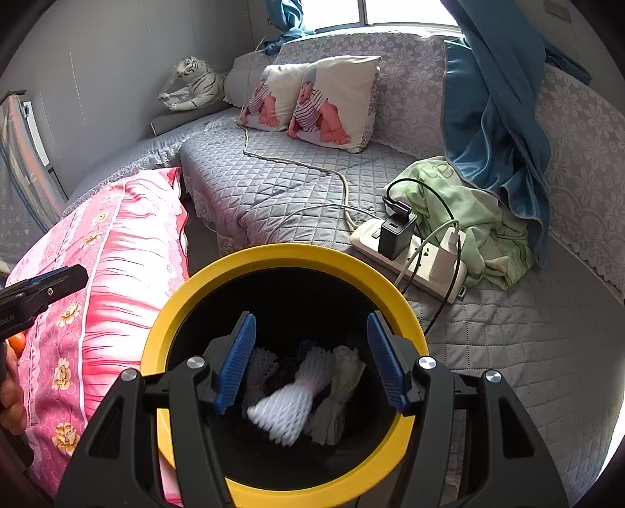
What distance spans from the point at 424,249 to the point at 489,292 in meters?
0.14

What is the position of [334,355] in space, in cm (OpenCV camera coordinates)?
(3.0, 13.9, 30.9)

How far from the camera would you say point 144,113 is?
1.49m

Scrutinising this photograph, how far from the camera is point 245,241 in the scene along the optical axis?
0.57 metres

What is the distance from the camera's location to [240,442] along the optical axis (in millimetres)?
234

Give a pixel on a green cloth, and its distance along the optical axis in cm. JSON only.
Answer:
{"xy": [481, 219], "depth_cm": 34.0}

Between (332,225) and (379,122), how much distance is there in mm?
574

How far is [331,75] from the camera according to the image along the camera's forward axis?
683mm

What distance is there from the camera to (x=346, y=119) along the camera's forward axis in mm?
708

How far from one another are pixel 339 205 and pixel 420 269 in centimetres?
21.3

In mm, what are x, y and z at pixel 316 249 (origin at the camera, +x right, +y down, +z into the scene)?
(5, -5, 264)

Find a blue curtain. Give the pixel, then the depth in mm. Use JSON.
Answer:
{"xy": [488, 98], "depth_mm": 370}

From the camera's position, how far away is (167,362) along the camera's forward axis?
199 millimetres

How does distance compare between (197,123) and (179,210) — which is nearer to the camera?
(179,210)

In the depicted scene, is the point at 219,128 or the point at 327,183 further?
the point at 219,128

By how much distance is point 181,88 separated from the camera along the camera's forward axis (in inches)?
56.08

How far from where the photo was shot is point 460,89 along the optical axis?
0.42 meters

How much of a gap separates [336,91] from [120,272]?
811 millimetres

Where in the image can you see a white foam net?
(287, 406)

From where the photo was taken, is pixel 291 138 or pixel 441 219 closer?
pixel 441 219
